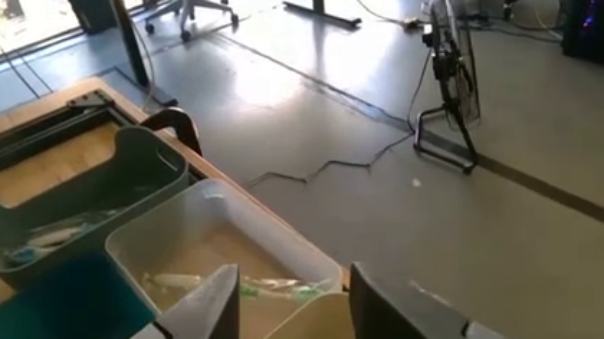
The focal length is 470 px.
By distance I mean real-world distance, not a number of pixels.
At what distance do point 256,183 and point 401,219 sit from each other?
614 mm

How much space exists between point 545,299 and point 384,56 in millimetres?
1741

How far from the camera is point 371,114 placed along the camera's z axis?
2.298m

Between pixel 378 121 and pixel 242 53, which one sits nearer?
pixel 378 121

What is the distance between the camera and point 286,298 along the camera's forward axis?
14.72 inches

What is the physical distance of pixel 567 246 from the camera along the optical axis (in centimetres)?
155.5

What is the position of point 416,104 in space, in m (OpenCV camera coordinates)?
(0.543, -0.311, 2.323)

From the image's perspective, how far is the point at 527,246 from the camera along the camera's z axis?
1570 mm

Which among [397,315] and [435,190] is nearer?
[397,315]

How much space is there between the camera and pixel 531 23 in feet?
9.719

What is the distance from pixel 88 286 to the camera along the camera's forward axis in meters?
0.399

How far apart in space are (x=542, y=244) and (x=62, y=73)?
2.912 metres

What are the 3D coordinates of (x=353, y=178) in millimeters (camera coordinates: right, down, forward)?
(202, 41, 1920)

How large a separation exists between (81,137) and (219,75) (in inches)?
86.44

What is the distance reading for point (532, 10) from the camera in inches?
121.46

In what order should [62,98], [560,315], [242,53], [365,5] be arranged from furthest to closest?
[365,5], [242,53], [560,315], [62,98]

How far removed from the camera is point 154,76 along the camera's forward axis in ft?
9.452

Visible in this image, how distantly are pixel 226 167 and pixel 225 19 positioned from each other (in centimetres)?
186.5

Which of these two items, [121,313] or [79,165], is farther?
[79,165]

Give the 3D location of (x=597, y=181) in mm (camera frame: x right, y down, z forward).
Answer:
(1074, 49, 1793)

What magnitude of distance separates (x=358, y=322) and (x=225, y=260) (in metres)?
0.367

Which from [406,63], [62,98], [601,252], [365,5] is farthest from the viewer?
[365,5]

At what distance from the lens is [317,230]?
1.699m
